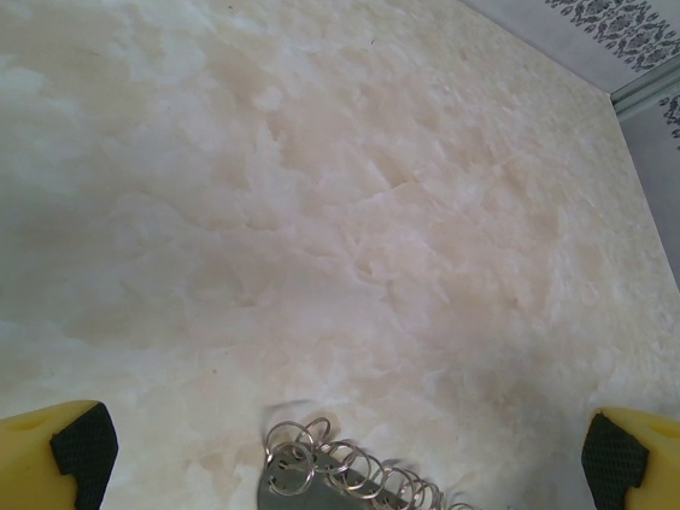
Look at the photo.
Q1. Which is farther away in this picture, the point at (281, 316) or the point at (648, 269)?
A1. the point at (648, 269)

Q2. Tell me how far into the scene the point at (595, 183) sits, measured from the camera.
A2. 56.7 centimeters

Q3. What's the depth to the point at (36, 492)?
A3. 7.4 centimeters

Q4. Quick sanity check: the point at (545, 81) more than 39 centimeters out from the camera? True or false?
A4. true

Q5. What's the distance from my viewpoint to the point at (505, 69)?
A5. 52.7 centimeters

